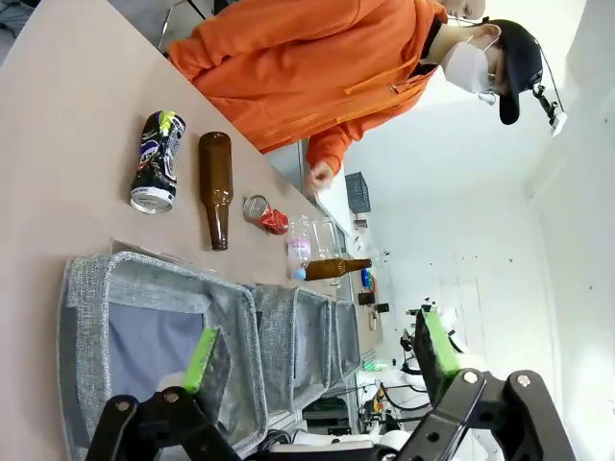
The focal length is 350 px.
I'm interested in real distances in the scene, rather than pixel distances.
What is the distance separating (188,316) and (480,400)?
437mm

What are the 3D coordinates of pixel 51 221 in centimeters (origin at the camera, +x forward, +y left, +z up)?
(27.5, 25.0, 1.4)

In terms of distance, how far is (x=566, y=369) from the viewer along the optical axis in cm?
265.5

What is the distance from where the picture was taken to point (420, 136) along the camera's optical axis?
297.4 cm

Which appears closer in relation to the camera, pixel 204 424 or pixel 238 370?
pixel 204 424

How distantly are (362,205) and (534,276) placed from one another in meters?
2.204

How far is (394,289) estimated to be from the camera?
3621mm

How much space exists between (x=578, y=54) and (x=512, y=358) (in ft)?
9.480

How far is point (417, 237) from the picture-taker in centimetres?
358.7

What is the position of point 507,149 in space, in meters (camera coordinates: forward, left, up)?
(2.797, -1.848, 0.800)

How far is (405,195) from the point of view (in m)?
3.771

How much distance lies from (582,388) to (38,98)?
3.848 meters

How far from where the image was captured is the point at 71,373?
0.780 ft

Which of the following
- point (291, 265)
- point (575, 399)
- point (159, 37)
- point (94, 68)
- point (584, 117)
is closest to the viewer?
point (94, 68)

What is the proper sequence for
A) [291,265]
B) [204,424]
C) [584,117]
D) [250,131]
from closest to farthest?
[204,424] → [250,131] → [291,265] → [584,117]

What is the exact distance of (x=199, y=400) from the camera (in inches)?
3.90

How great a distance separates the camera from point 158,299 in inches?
16.03

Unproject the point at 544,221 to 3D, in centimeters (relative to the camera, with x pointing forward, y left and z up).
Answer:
(293.2, -236.2, 14.3)

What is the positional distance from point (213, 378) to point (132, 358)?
0.295m

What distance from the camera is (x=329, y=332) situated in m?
0.807

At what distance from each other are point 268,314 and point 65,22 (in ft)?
1.706

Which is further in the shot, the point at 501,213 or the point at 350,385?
the point at 501,213

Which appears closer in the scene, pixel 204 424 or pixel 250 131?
pixel 204 424
